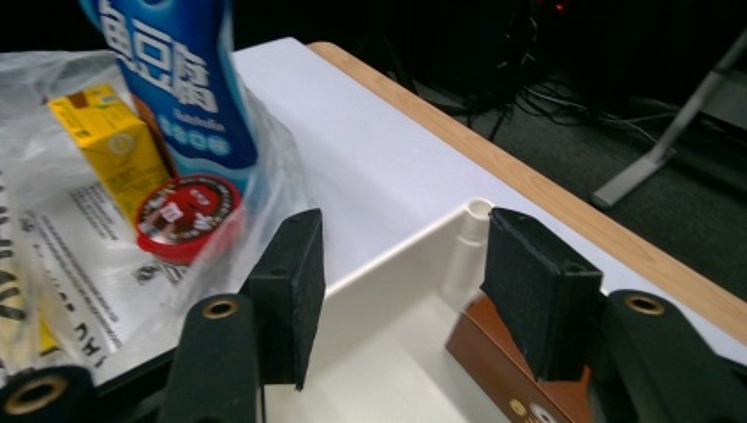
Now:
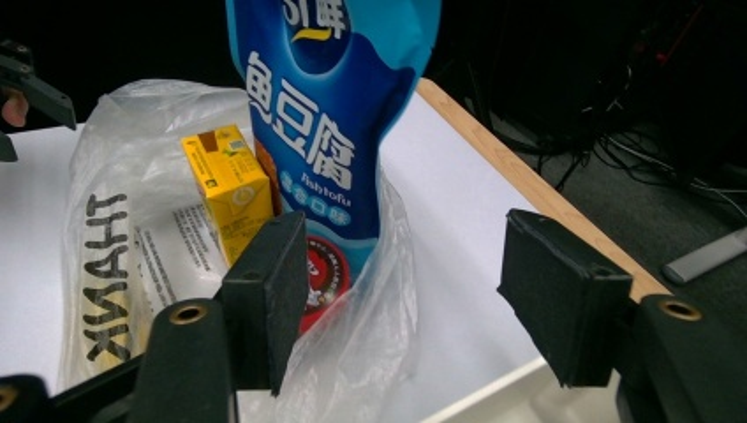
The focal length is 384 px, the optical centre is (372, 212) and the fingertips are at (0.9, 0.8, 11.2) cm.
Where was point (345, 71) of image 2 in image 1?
out of view
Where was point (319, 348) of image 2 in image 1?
[216, 266]
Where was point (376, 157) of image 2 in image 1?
[226, 68]
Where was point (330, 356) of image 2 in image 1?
[226, 270]
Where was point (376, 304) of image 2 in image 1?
[268, 218]
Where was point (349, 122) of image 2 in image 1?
[194, 39]
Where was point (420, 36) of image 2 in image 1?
out of view
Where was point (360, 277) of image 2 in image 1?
[246, 195]
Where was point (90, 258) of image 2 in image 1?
out of view
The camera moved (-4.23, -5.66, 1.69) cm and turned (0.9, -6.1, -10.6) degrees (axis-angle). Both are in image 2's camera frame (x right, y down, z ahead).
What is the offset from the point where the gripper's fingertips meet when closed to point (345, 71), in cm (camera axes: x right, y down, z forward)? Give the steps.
Match in image 1: out of view, so can't triangulate
Estimated depth ≈ 19.1 cm
Right of the camera = (x - centre x) × depth / focal length = (345 - 372) × 19.1 / 384 = -1.3 cm
Down from the camera = (y - centre y) × depth / focal length = (71 - 212) × 19.1 / 384 = -7.0 cm
From the fingertips = (right, down, depth) - fingertips = (-1.3, -7.0, 19.1) - (0.9, 0.8, 11.2) = (-2.2, -7.8, 7.9) cm
Between the fingers? no
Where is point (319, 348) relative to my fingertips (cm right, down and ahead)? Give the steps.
Match in image 1: (216, 266)
Lens distortion: small
Corrected for the turn = (216, 266) rotated by (-0.9, 6.1, 10.6) degrees = (254, 245)
Disparity in y = 245 - 348 = -103 px
Pixels from centre = 245 - 212 = 33 px
Depth = (focal length × move down - pixels from centre × move ahead) / disparity = (384 × (-5.66) - 33 × 1.69) / (-103) = (-2173.44 - 55.77) / (-103) = -2229.21 / (-103) = 21.6 cm
Right of the camera = (x - centre x) × depth / focal length = (319 - 372) × 21.6 / 384 = -3.0 cm
Down from the camera = (y - centre y) × depth / focal length = (348 - 212) × 21.6 / 384 = 7.7 cm
From the fingertips = (right, down, depth) - fingertips = (-3.0, 7.7, 21.6) - (0.9, 0.8, 11.2) = (-3.9, 6.9, 10.4) cm
Between the fingers? no
